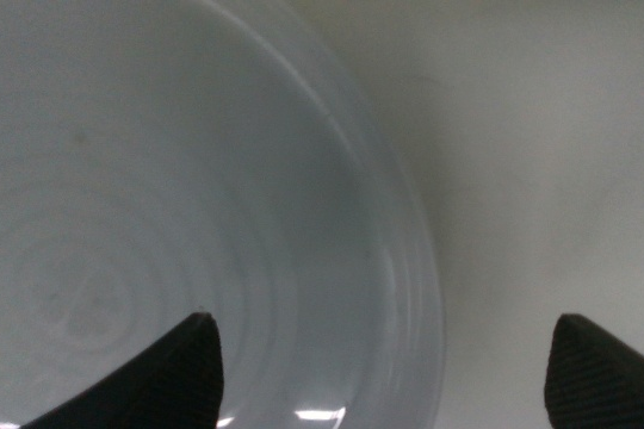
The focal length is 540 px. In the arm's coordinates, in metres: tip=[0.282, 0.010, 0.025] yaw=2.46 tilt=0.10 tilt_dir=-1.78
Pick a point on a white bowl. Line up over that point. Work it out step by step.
White bowl: at (191, 188)
Going straight down, the gripper lands at: (379, 319)
Offset right in the image ≈ -0.047 m
Offset up in the image ≈ 0.034 m
Image right, in the arm's axes = (cos(yaw), sin(yaw)) = (cos(2.46), sin(2.46)) = (-0.777, 0.630)
Image up, in the arm's axes = (-sin(yaw), cos(yaw)) = (-0.630, -0.777)
Move = offset right × image right + offset up × image up = -0.047 × (-0.777, 0.630) + 0.034 × (-0.630, -0.777) = (0.015, -0.056) m
Goal = tip + move = (0.282, 0.010) + (0.015, -0.056) = (0.297, -0.046) m
Length of the move = √(0.015² + (-0.056)²) = 0.058 m
Lined up before the move (within 0.02 m)? 0.058 ≥ 0.02, so no
